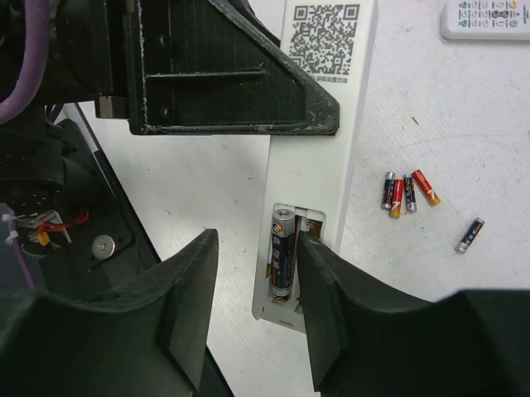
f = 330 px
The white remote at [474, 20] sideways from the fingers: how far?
Right 25.3 cm.
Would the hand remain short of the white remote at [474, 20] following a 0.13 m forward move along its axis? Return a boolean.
True
